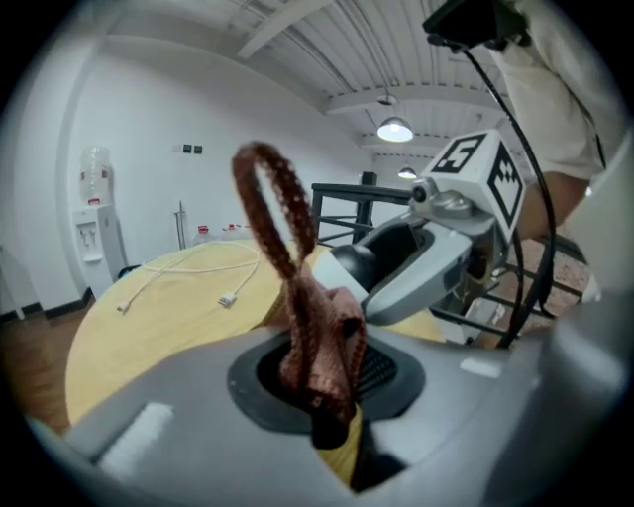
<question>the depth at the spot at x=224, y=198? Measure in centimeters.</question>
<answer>I'd estimate 151.7 centimeters.</answer>
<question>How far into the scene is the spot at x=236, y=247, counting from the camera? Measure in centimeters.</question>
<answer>About 38.7 centimeters from the camera.</answer>
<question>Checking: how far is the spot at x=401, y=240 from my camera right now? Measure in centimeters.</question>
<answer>Somewhere near 16.1 centimeters.</answer>
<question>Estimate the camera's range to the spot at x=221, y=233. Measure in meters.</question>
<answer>1.587 meters or so.</answer>
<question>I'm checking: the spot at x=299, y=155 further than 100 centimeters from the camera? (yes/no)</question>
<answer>Yes.</answer>
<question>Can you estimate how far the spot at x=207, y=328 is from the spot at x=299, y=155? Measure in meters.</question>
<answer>It's about 2.630 meters.</answer>
